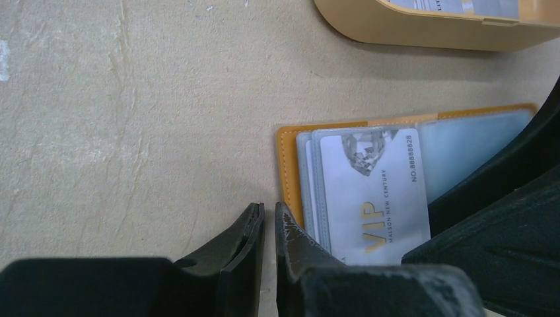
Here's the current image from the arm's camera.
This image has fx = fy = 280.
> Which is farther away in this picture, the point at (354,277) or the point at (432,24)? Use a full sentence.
Measured from the camera, the farther of the point at (354,277) and the point at (432,24) is the point at (432,24).
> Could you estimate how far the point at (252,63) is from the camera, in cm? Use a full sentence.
Seen from the camera, the point at (252,63) lies at a depth of 15.3 cm.
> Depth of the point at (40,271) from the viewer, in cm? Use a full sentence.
The z-distance from the camera to the point at (40,271) is 3.1 cm.
